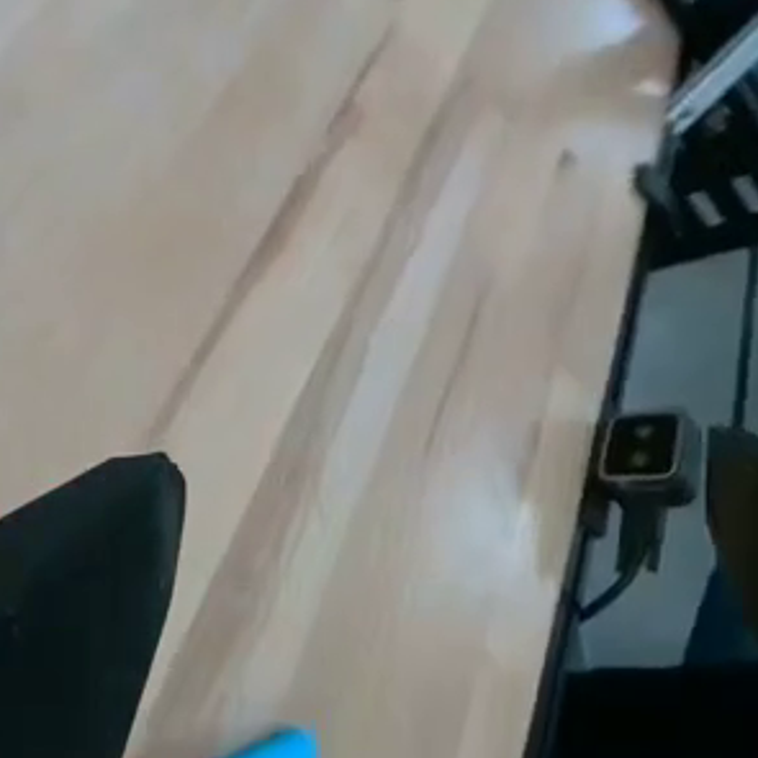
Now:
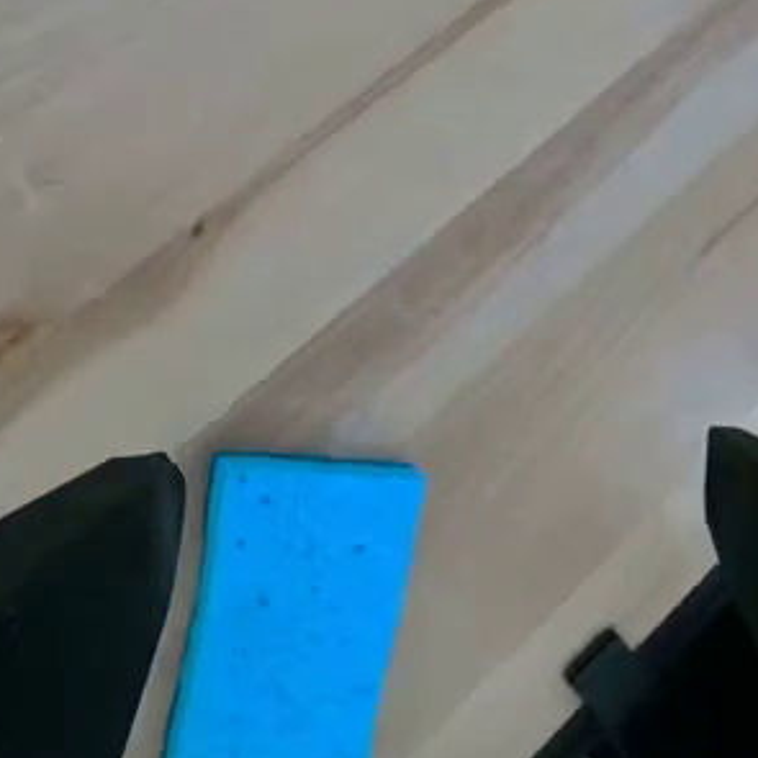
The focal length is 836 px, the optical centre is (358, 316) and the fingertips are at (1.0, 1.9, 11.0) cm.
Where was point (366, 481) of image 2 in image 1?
[268, 757]
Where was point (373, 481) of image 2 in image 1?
[274, 753]
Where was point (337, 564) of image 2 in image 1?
out of view
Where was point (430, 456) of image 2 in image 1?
[304, 710]
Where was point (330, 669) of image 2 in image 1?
out of view
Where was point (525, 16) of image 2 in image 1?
[243, 332]
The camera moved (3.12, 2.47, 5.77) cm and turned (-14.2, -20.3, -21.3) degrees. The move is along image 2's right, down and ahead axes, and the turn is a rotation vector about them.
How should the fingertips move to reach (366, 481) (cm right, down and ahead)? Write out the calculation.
Match in image 1: (268, 757)
Lens distortion: small
With the camera's turn undone = (268, 757) rotated by (14.2, 20.3, 21.3) degrees = (452, 516)
Parallax in x = 452 - 366 = 86 px
Pixels from centre = 452 - 358 = 94 px
Depth = (focal length * move right - pixels from centre * move ahead) / parallax = (836 * 3.12 - 94 * 5.77) / 86 = (2608.32 - 542.38) / 86 = 2065.94 / 86 = 24.0 cm
Right of the camera = (x - centre x) * depth / focal length = (366 - 358) * 24.0 / 836 = 0.2 cm
Down from the camera = (y - centre y) * depth / focal length = (481 - 316) * 24.0 / 836 = 4.7 cm
From the fingertips = (right, down, depth) - fingertips = (0.2, 4.7, 24.0) - (1.0, 1.9, 11.0) = (-0.8, 2.8, 13.0) cm
Between the fingers? no
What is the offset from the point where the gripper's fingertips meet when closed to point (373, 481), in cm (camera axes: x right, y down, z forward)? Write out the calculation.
Match in image 1: (274, 753)
Lens distortion: small
With the camera's turn undone = (274, 753) rotated by (14.2, 20.3, 21.3) degrees = (458, 516)
Parallax in x = 458 - 373 = 85 px
Pixels from centre = 458 - 358 = 100 px
Depth = (focal length * move right - pixels from centre * move ahead) / parallax = (836 * 3.12 - 100 * 5.77) / 85 = (2608.32 - 577) / 85 = 2031.32 / 85 = 23.9 cm
Right of the camera = (x - centre x) * depth / focal length = (373 - 358) * 23.9 / 836 = 0.4 cm
Down from the camera = (y - centre y) * depth / focal length = (481 - 316) * 23.9 / 836 = 4.7 cm
From the fingertips = (right, down, depth) - fingertips = (0.4, 4.7, 23.9) - (1.0, 1.9, 11.0) = (-0.6, 2.8, 12.9) cm
Between the fingers? no
